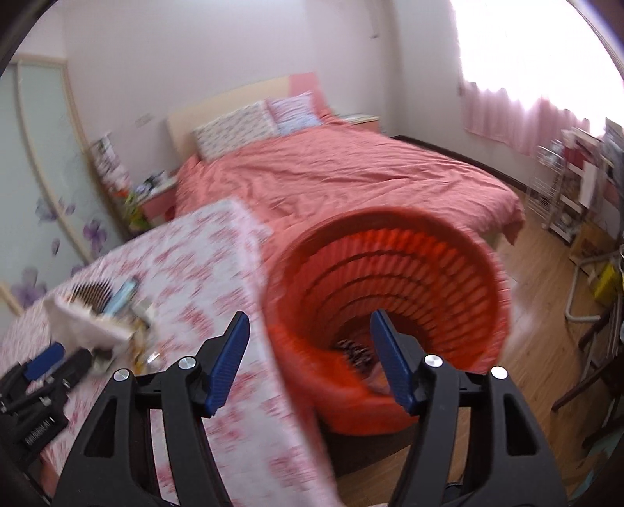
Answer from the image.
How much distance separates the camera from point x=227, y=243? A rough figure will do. Approximately 333 mm
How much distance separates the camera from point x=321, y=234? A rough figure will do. Approximately 332 mm
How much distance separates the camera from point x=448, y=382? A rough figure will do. Approximately 60 mm
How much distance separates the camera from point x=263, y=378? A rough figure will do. Approximately 176 mm
